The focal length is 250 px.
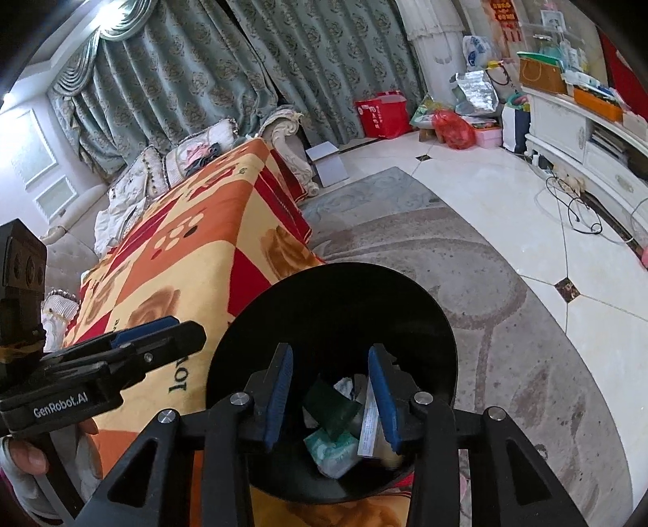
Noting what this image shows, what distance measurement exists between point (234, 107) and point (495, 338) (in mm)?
2013

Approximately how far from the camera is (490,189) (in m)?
0.924

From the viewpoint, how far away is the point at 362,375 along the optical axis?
29.4 centimetres

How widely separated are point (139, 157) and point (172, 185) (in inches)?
21.97

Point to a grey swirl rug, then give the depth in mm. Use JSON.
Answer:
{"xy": [506, 324], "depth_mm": 560}

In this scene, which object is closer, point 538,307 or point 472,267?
point 538,307

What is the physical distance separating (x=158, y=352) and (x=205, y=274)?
7.95 inches

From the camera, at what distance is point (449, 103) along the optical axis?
1316 mm

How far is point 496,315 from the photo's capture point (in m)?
0.589

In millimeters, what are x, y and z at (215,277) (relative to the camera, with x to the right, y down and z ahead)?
(-135, -14, 286)

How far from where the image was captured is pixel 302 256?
568 mm

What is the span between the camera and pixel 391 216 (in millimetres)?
1016

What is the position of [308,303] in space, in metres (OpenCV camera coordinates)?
(-0.018, 0.016, 0.256)

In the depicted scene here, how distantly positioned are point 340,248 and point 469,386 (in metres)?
0.696

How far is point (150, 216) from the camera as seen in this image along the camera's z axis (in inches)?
31.14

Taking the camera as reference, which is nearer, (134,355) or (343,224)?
(134,355)

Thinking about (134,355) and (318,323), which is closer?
(134,355)

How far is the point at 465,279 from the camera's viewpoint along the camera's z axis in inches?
27.62
